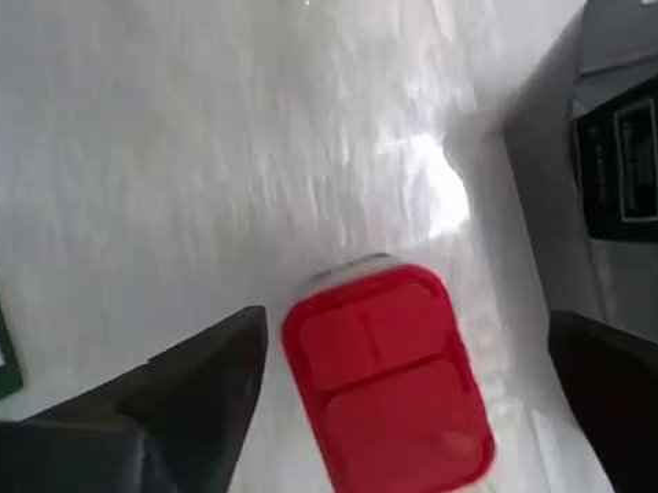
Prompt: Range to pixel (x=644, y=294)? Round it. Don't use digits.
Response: Nineteen centimetres

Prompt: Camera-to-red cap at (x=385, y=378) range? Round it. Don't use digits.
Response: Ten centimetres

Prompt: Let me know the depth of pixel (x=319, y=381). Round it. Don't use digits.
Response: Eleven centimetres

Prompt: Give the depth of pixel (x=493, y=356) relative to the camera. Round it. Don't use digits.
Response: Twenty centimetres

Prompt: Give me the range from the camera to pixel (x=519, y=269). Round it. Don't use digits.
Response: Twenty centimetres

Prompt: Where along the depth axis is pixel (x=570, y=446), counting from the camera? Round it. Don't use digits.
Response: Twenty centimetres

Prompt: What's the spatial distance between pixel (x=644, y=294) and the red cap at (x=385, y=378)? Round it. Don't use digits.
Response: Sixteen centimetres

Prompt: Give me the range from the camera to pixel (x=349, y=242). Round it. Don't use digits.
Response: Twenty centimetres

